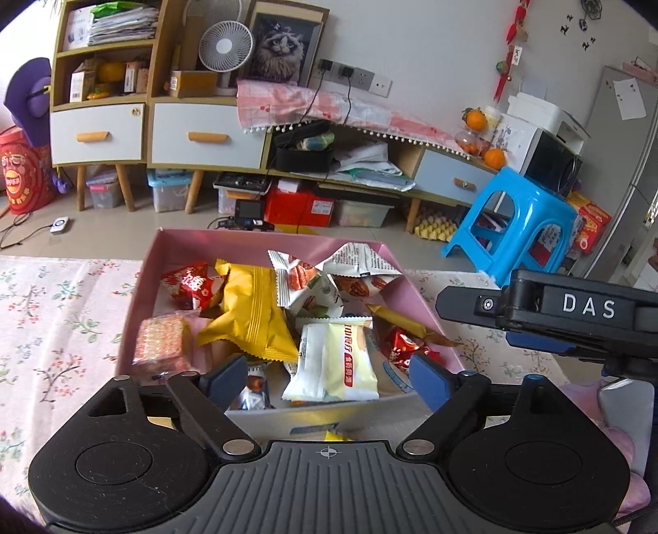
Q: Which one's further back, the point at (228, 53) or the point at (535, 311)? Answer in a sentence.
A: The farther one is the point at (228, 53).
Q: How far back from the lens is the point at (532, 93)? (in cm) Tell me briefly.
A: Maybe 113.0 centimetres.
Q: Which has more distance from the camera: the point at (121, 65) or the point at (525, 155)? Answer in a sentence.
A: I think the point at (525, 155).
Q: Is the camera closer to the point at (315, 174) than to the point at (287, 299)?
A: No
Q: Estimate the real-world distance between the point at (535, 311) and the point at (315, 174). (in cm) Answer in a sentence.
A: It's about 97.8 centimetres.
